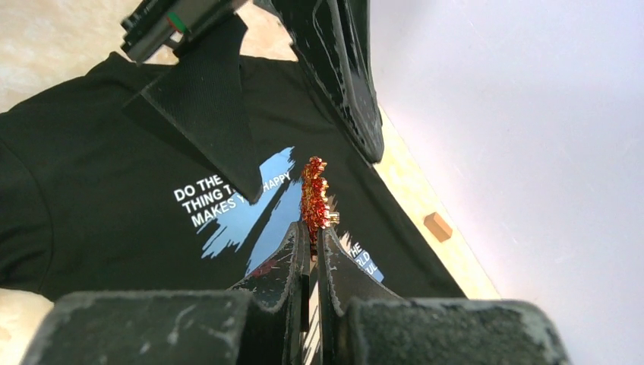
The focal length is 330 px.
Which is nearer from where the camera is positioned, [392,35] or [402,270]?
[402,270]

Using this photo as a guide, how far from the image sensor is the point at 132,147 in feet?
1.130

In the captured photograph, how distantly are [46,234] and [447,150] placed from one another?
0.637m

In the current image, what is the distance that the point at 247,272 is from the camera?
36.0cm

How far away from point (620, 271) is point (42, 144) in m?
0.787

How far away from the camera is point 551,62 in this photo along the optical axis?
52.3 cm

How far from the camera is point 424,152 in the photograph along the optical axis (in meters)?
0.704

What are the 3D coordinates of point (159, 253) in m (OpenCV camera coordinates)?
(-0.157, 0.066, 0.315)

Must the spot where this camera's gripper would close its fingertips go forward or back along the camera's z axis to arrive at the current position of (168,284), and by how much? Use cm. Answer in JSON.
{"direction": "forward", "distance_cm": 15.9}

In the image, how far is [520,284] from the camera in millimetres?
631

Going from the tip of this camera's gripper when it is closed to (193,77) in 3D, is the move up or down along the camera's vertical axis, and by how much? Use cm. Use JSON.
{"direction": "up", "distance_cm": 6.7}

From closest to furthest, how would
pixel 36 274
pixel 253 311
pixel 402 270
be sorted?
1. pixel 253 311
2. pixel 36 274
3. pixel 402 270

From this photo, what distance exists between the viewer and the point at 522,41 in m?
0.543

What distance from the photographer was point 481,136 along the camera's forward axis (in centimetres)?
62.0

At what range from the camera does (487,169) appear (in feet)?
2.055

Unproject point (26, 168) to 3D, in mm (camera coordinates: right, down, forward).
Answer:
(-246, -14, 271)

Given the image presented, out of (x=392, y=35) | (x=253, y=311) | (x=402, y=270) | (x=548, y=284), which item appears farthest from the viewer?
(x=392, y=35)

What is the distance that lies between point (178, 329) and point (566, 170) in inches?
26.11

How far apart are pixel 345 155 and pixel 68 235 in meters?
0.398

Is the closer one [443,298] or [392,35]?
[443,298]

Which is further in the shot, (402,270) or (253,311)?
(402,270)

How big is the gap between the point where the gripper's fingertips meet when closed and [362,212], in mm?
384

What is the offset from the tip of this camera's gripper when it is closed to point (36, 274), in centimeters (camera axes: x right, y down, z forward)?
(-21.3, 4.7, 9.7)

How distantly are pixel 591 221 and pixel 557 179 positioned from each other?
3.34 inches

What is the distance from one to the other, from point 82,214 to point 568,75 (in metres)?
0.671

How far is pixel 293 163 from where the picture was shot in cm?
48.4

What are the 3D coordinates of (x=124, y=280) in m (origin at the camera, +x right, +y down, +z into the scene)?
(-0.174, 0.084, 0.286)
